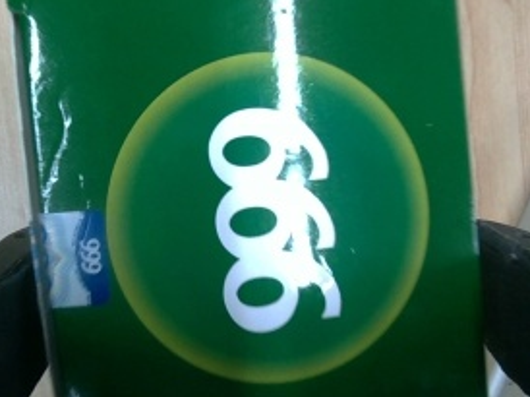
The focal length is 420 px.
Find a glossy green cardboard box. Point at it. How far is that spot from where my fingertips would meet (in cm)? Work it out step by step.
Where the fingertips would meet: pixel (264, 237), depth ≈ 11.2 cm
Glossy green cardboard box: pixel (256, 241), depth ≈ 6.9 cm
Ahead = object depth - fingertip depth = 6.9 - 11.2 = -4.3 cm
Right of the fingertips ≈ -0.5 cm
Down from the fingertips ≈ -0.2 cm
Distance = sqrt(ahead^2 + right^2 + down^2) = sqrt((-4.3)^2 + (-0.5)^2 + (-0.2)^2) = 4.3 cm
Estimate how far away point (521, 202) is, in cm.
15.7
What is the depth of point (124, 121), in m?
0.07
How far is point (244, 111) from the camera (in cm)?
6.8
